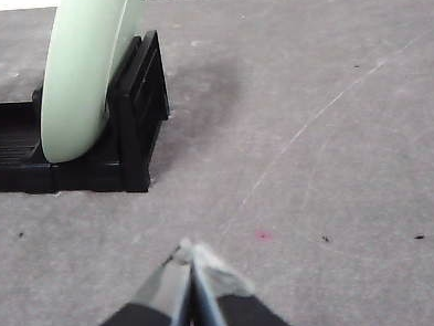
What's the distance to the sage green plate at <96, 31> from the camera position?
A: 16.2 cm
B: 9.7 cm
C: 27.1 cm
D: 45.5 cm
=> C
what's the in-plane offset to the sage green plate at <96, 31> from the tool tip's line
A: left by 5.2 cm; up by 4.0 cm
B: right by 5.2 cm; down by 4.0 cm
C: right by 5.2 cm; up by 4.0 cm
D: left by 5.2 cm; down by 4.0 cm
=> A
